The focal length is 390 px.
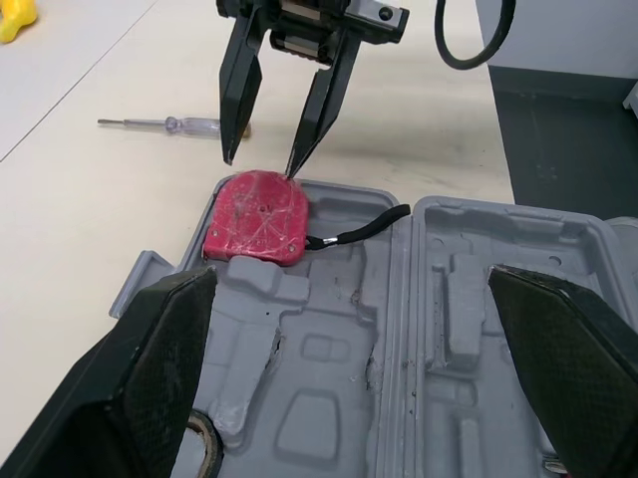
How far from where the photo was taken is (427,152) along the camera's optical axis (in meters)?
0.31

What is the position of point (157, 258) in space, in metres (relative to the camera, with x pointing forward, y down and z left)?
(0.208, 0.010, 0.088)

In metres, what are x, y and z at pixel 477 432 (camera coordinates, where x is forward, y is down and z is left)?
(0.179, 0.089, -0.071)

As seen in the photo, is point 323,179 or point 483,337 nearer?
point 483,337

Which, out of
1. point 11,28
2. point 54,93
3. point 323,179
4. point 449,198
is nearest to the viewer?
point 449,198

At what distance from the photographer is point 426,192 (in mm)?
284

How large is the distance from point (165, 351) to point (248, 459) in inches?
5.22

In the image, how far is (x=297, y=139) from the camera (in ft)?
0.61

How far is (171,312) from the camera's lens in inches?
2.81

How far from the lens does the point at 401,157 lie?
0.31 m

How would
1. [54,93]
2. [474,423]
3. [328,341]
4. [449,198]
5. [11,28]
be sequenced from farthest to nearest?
[11,28]
[54,93]
[449,198]
[328,341]
[474,423]

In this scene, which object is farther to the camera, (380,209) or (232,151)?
(380,209)

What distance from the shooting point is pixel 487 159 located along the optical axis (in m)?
0.30

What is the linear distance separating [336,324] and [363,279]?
2.9 cm

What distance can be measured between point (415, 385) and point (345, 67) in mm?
153

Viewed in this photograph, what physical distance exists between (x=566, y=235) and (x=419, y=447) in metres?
0.17

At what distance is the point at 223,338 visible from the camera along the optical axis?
207mm

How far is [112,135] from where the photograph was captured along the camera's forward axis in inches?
12.90

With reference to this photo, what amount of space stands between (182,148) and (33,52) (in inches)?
10.15

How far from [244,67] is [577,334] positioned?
0.17 metres

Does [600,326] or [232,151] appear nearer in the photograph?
[600,326]

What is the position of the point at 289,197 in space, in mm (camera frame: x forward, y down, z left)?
(246, -26, 20)

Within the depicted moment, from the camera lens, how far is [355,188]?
0.849 feet
